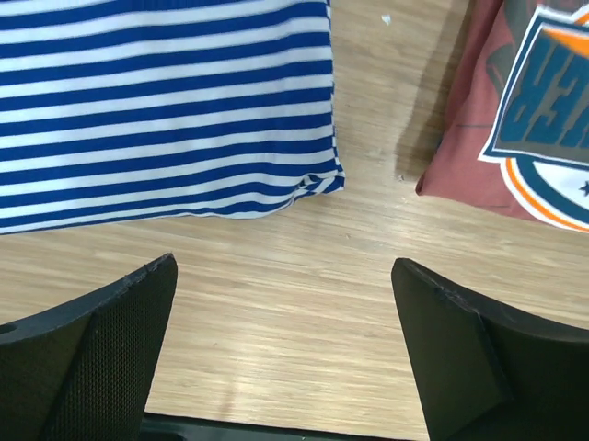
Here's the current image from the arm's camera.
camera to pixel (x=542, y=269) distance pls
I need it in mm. Around 223 mm.
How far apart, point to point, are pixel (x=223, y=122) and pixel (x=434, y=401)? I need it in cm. That's roughly 12.7 cm.
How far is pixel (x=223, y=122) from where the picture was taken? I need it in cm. About 15.0 cm.
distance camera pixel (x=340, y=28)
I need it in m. I'd estimate 0.166 m.
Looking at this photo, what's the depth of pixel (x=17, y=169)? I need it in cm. 15.0 cm or so.
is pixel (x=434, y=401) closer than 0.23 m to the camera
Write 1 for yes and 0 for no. 1
